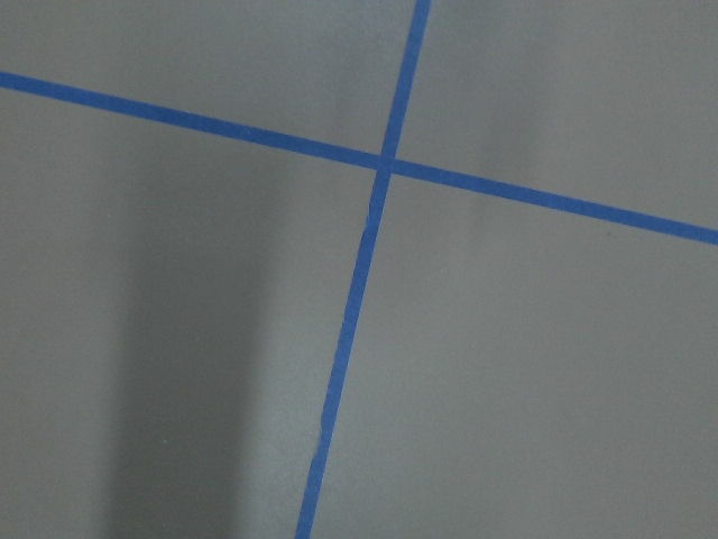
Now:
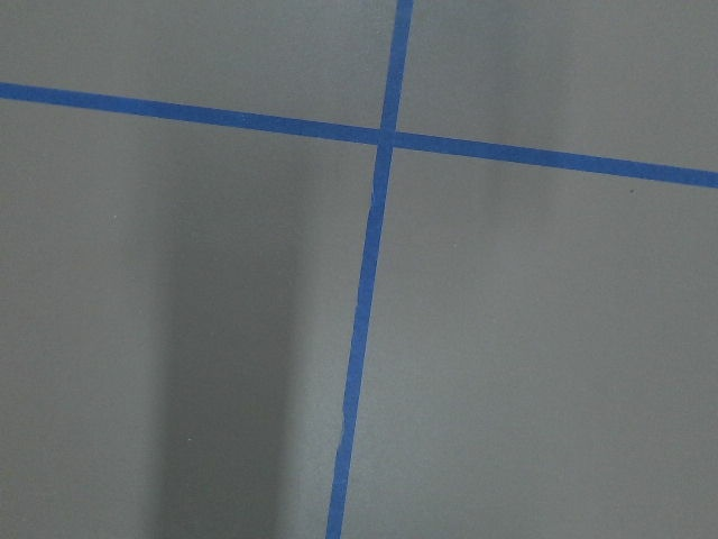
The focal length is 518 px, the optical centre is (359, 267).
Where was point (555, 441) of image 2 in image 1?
[520, 463]
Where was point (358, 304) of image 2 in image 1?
[345, 320]
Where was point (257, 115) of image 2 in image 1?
[263, 130]
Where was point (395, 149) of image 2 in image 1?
[393, 176]
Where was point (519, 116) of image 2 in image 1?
[512, 155]
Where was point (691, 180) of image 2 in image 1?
[662, 229]
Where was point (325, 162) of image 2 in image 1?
[325, 181]
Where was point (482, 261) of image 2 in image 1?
[466, 288]
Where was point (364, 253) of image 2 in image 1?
[354, 271]
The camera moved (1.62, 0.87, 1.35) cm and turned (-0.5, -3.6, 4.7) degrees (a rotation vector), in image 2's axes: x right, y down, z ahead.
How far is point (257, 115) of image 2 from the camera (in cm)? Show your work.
Match in image 1: (263, 130)
Lens distortion: small
With the camera's turn undone = (263, 130) rotated by (0.5, 3.6, -4.7) degrees = (285, 134)
Parallax in x = 285 − 257 = 28 px
Pixels from centre = 285 − 359 = -74 px
Depth = (focal length × move right − pixels from centre × move ahead) ÷ parallax = (518 × 1.62 − (-74) × 1.35) ÷ 28 = (839.16 − (-99.9)) ÷ 28 = 939.06 ÷ 28 = 33.5 cm
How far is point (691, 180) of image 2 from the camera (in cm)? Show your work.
Match in image 1: (662, 229)
Lens distortion: small
With the camera's turn undone = (662, 229) rotated by (0.5, 3.6, -4.7) degrees = (703, 196)
Parallax in y = 196 − 180 = 16 px
Pixels from centre = 196 − 267 = -71 px
Depth = (focal length × move down − pixels from centre × move ahead) ÷ parallax = (518 × 0.87 − (-71) × 1.35) ÷ 16 = (450.66 − (-95.85)) ÷ 16 = 546.51 ÷ 16 = 34.2 cm
